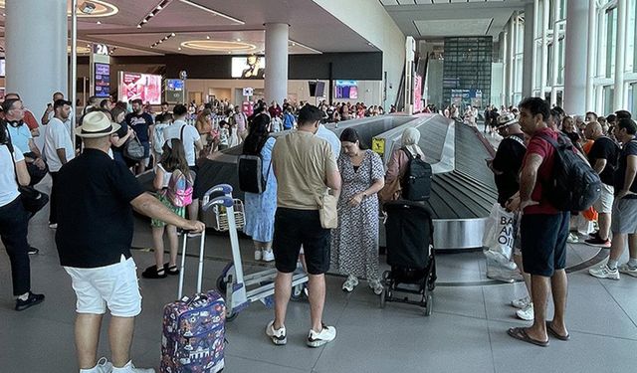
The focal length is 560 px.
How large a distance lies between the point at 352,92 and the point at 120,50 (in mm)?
15800

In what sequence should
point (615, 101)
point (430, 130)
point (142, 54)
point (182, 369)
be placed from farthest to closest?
point (142, 54) → point (430, 130) → point (615, 101) → point (182, 369)

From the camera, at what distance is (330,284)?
5547 millimetres

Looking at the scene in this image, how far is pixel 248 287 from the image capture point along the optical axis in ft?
16.4

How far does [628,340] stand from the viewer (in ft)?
14.1

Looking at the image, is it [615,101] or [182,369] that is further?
[615,101]

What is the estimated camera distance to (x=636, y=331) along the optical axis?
4488 millimetres

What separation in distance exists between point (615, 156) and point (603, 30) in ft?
43.0

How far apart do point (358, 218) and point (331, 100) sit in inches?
1244

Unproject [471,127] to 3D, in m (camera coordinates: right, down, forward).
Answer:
(7.04, -2.71, 26.05)

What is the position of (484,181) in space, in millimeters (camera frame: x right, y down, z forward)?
(3190, -96, 10875)

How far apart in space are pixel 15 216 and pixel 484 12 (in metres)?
34.6

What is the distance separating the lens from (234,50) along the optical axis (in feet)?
122

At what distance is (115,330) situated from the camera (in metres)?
3.18

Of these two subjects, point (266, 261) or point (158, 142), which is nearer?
point (266, 261)

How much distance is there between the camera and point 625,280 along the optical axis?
5891mm

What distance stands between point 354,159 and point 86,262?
2523mm

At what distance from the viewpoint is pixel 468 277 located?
6.02 metres

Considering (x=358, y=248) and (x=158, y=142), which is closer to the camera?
(x=358, y=248)

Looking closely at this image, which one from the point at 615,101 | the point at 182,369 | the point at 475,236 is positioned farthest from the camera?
the point at 615,101

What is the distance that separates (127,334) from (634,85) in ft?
45.3

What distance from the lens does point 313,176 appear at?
3.84 metres

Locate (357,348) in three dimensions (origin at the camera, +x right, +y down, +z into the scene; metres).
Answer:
(0.28, 1.15, 4.02)
